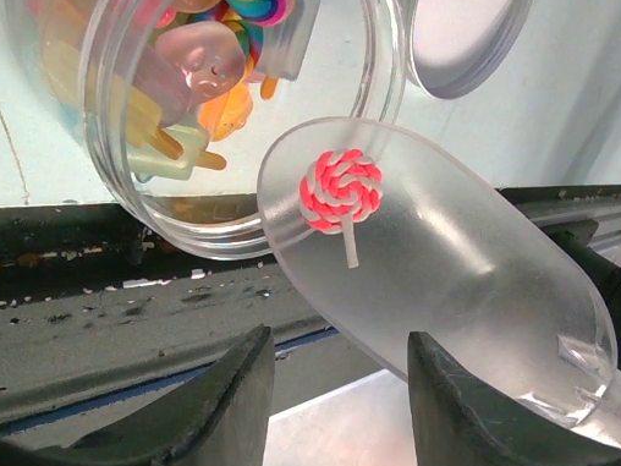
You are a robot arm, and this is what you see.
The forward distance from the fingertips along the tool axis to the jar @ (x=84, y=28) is 2.7 centimetres.
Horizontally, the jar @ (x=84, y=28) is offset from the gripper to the left.
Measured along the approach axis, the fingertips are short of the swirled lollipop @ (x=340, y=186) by 3.4 centimetres.
